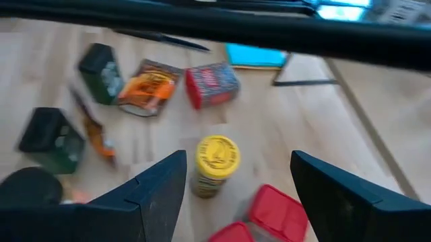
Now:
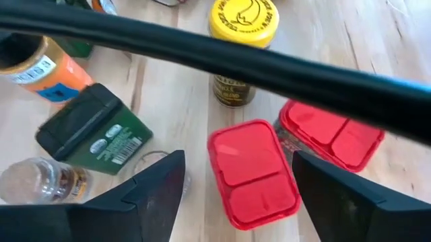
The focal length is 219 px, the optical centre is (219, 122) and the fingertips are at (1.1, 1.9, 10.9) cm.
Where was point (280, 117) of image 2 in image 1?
[248, 216]
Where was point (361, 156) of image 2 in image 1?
[301, 234]
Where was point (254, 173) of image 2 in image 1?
out of view
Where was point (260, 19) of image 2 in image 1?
[227, 157]
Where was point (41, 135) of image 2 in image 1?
out of view
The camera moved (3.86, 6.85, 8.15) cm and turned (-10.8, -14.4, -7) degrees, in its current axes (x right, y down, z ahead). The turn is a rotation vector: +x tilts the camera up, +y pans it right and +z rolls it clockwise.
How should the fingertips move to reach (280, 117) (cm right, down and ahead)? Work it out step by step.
Same point in image 1: (248, 216)
Lens distortion: small
With the camera's turn undone = (248, 216) rotated by (10.8, 14.4, 7) degrees = (294, 180)
Shift in y = 180 − 117 = 63 px
Pixels from centre = 180 − 122 = 58 px
Depth = (focal length × move down − pixels from centre × move ahead) / shift = (219 × 6.85 − 58 × 8.15) / 63 = (1500.15 − 472.7) / 63 = 1027.45 / 63 = 16.3 cm
Right of the camera = (x − centre x) × depth / focal length = (280 − 219) × 16.3 / 219 = 4.5 cm
Down from the camera = (y − centre y) × depth / focal length = (117 − 122) × 16.3 / 219 = -0.4 cm
Offset = (right, down, depth) − fingertips = (4.5, -0.4, 16.3) − (1.1, 1.9, 10.9) = (3.4, -2.3, 5.4) cm
Between the fingers? no
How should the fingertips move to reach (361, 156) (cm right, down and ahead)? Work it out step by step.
Same point in image 1: (301, 234)
Lens distortion: small
With the camera's turn undone = (301, 234) rotated by (10.8, 14.4, 7) degrees = (348, 209)
Shift in y = 209 − 156 = 53 px
Pixels from centre = 209 − 122 = 87 px
Depth = (focal length × move down − pixels from centre × move ahead) / shift = (219 × 6.85 − 87 × 8.15) / 53 = (1500.15 − 709.05) / 53 = 791.1 / 53 = 14.9 cm
Right of the camera = (x − centre x) × depth / focal length = (361 − 219) × 14.9 / 219 = 9.7 cm
Down from the camera = (y − centre y) × depth / focal length = (156 − 122) × 14.9 / 219 = 2.3 cm
Offset = (right, down, depth) − fingertips = (9.7, 2.3, 14.9) − (1.1, 1.9, 10.9) = (8.6, 0.4, 4.0) cm
Between the fingers? no
